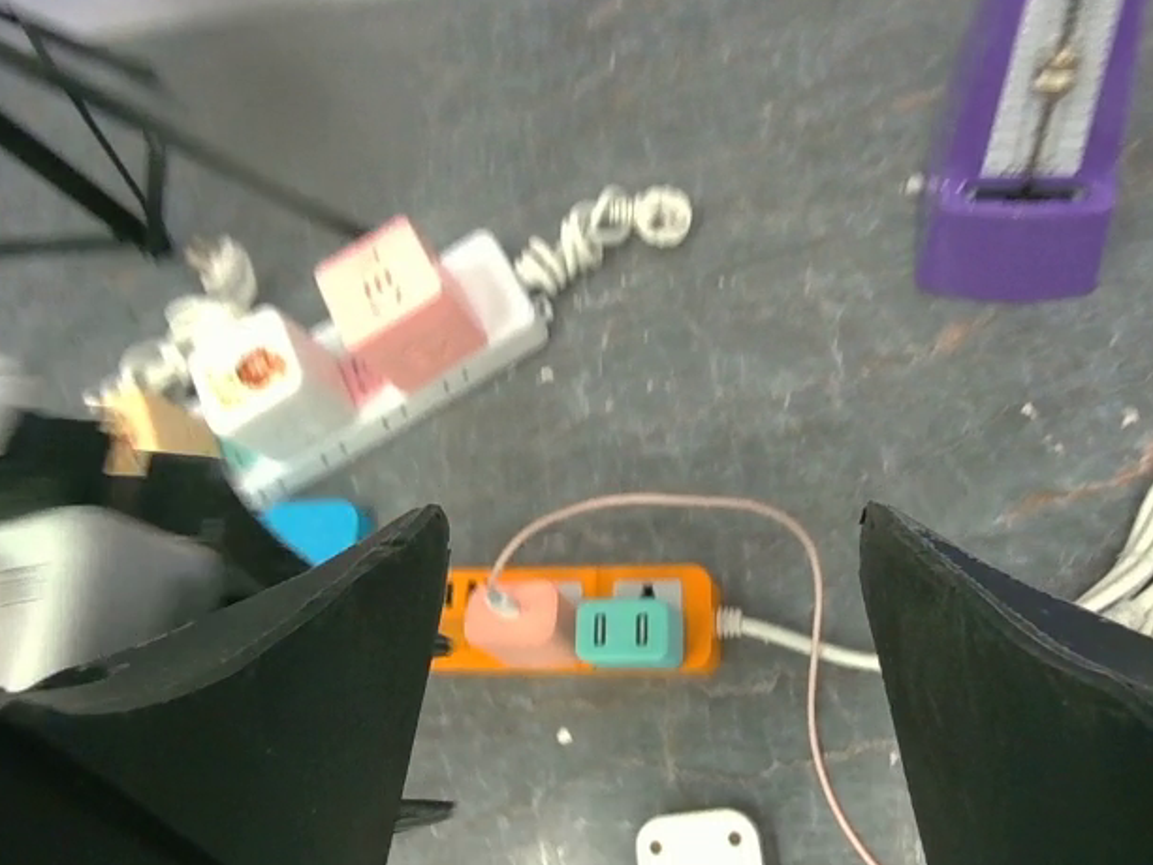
- the teal plug located at (627, 629) measured length (centimeters): 4.4
- the teal plug located at (627, 629) width estimate (centimeters): 2.7
- greater camera distance (the orange power strip located at (600, 581), the teal plug located at (627, 629)): orange power strip
